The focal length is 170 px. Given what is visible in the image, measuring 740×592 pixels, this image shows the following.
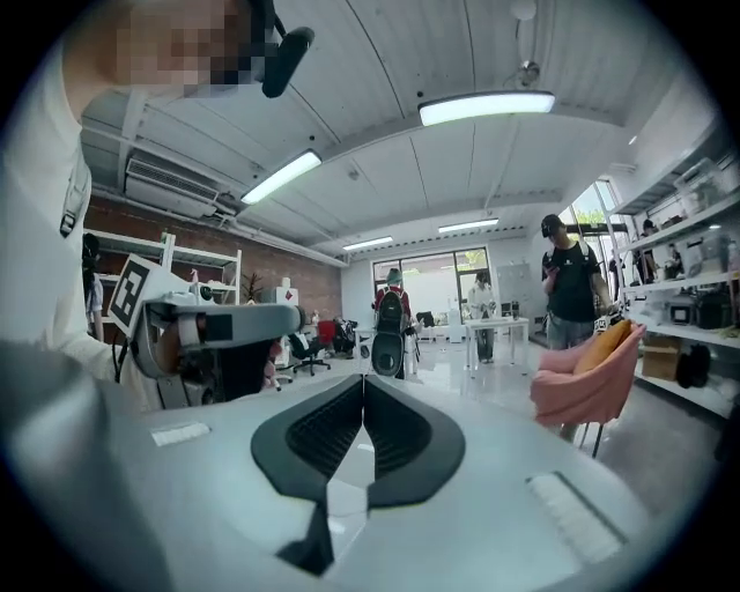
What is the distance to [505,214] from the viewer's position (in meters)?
3.152

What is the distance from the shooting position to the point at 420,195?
2.668 m

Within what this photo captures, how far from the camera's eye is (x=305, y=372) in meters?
2.824

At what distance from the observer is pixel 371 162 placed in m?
1.923

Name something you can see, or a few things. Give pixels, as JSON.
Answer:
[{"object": "pink chair", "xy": [583, 380]}]

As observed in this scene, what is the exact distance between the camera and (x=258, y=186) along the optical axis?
1625 millimetres

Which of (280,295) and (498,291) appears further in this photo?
(498,291)

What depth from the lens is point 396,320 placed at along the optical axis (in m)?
1.748

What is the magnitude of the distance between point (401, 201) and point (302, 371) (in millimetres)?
3520

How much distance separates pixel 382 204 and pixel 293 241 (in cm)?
248.3

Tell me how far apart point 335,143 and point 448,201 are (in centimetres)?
218.4

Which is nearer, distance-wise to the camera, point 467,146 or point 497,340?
point 467,146

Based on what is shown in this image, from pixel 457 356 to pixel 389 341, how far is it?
216.2cm

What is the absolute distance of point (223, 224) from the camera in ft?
7.494

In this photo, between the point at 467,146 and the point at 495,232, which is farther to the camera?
the point at 495,232

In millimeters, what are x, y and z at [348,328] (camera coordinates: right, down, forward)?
(-435, 838, 3791)

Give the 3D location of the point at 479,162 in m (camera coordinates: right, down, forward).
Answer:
(1.487, -1.725, 1.792)

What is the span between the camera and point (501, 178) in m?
2.033
